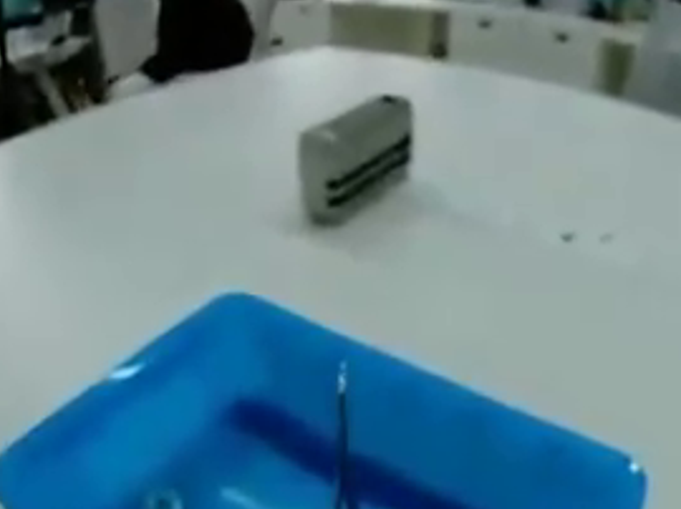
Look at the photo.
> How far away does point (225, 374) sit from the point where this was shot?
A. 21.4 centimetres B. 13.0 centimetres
A
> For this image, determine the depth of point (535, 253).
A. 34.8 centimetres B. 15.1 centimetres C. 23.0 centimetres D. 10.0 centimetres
A
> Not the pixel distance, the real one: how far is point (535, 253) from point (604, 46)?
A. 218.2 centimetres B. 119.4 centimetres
A
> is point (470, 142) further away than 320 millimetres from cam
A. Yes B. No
A
